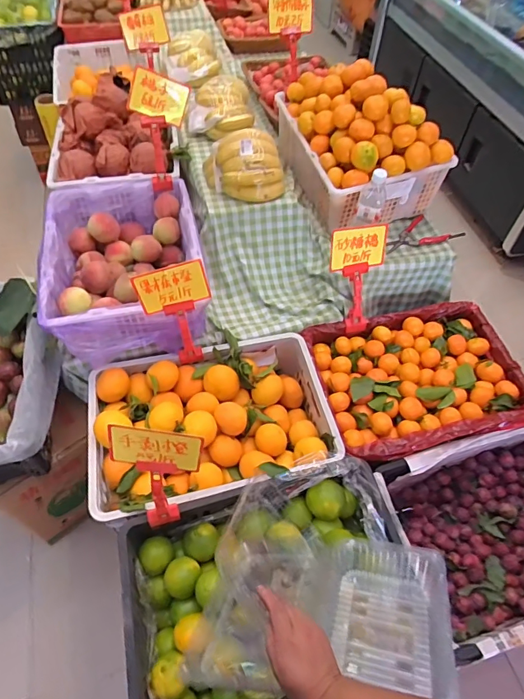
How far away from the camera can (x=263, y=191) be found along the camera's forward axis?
1084 mm

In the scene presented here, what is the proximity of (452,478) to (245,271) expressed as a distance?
708 millimetres

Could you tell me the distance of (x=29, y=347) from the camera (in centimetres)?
99.6

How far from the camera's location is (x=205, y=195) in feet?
3.676

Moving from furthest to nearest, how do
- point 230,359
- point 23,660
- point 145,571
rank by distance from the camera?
1. point 23,660
2. point 230,359
3. point 145,571

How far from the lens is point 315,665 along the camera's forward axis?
0.490 meters

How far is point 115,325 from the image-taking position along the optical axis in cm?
94.2

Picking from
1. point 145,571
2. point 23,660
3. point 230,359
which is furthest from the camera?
point 23,660

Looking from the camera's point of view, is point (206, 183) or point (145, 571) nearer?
point (145, 571)

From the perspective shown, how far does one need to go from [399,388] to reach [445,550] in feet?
1.179

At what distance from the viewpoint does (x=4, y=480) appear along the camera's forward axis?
3.225 feet

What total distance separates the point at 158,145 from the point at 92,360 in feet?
1.854

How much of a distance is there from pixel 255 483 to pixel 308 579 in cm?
17.9

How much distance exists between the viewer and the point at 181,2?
1.516 m

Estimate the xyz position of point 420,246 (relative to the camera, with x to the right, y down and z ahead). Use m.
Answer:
(0.421, -0.272, 1.188)

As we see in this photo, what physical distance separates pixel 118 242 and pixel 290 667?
97.1 centimetres

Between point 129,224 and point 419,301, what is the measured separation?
2.703 ft

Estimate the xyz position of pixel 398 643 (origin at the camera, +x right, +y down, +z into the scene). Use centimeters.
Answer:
(19.7, 42.3, 64.4)

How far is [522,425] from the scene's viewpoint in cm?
96.6

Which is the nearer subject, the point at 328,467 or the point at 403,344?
the point at 328,467

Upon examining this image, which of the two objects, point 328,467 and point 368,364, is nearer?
point 328,467

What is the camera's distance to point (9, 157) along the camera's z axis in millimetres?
2191

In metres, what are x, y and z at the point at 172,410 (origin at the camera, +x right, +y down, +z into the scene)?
(-0.177, 0.120, 0.883)
